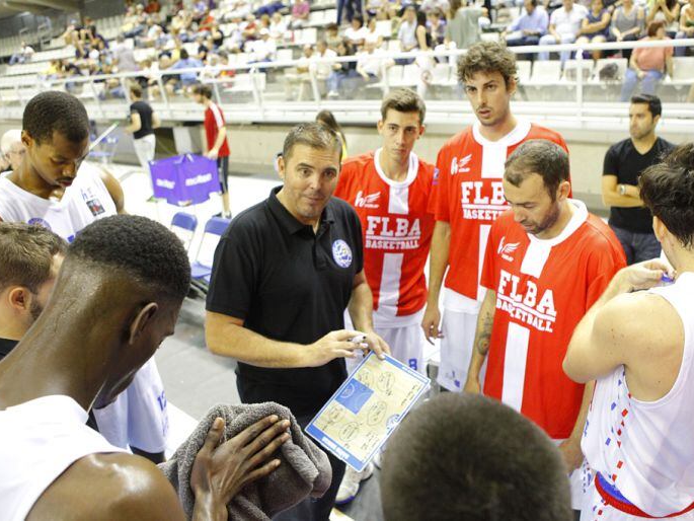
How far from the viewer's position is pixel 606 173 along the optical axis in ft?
13.0

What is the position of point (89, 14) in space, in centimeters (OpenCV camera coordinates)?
(-1154, -1103, 2415)

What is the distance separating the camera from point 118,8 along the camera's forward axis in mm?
22992

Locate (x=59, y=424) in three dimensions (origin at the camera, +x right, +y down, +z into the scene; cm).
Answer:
(-48, 28, 91)

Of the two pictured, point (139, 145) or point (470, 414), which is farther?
point (139, 145)

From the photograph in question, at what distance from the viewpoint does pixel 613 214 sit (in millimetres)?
4038

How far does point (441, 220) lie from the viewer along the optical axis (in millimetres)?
2911

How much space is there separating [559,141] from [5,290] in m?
2.49

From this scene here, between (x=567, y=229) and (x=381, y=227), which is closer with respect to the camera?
(x=567, y=229)

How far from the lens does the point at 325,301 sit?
2.11 m

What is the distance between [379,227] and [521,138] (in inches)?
35.4

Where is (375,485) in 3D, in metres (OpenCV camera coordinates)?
(0.16, 1.25, 2.95)

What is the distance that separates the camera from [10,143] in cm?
425

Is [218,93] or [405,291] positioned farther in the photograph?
[218,93]

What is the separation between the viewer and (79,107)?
2.34 meters

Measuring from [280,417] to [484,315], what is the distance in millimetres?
1409

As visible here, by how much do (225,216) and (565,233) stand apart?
6376 mm

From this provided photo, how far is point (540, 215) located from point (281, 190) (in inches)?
41.3

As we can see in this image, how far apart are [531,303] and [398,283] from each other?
1061mm

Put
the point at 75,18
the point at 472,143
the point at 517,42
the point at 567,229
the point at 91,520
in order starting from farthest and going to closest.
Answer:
the point at 75,18 → the point at 517,42 → the point at 472,143 → the point at 567,229 → the point at 91,520

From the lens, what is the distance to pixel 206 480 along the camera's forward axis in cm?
123

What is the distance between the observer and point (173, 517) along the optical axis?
875 mm

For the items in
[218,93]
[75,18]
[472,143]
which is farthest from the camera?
[75,18]
